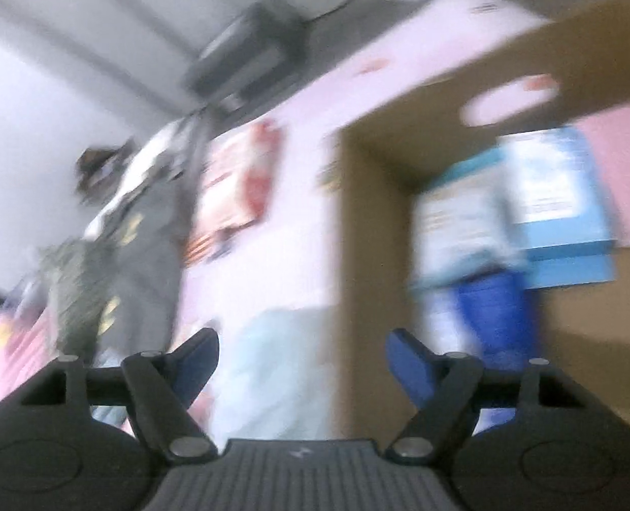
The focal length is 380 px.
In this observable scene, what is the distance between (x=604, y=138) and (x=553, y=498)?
0.297m

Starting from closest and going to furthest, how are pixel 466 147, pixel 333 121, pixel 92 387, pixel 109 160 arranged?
pixel 92 387
pixel 466 147
pixel 333 121
pixel 109 160

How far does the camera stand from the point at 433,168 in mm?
336

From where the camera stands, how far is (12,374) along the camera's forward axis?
0.694m

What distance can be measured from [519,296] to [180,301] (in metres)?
0.517

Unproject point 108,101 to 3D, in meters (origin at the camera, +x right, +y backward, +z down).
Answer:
(-1.598, -2.473, -1.214)

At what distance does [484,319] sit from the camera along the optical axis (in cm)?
23.1

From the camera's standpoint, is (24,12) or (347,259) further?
(24,12)

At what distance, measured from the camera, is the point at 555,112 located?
259 millimetres

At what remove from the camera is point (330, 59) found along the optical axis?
168.0 centimetres

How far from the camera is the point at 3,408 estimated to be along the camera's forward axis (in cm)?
5.4

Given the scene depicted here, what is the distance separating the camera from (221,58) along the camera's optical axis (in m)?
1.702

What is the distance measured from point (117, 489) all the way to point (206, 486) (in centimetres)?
1.4

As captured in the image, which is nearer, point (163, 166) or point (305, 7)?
point (163, 166)

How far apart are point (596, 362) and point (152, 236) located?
26.80 inches

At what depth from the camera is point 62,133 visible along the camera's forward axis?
2618 mm

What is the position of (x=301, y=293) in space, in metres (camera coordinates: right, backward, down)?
(-0.016, -0.453, 0.046)

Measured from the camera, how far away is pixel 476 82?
26.2cm

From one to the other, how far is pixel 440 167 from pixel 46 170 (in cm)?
364.0

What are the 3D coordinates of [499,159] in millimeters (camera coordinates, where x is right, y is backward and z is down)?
(160, -294, -83)

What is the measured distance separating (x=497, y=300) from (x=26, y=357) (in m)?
1.007

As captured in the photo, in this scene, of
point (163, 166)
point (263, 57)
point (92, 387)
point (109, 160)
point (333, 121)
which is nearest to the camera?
point (92, 387)

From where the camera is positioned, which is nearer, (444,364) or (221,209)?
(444,364)
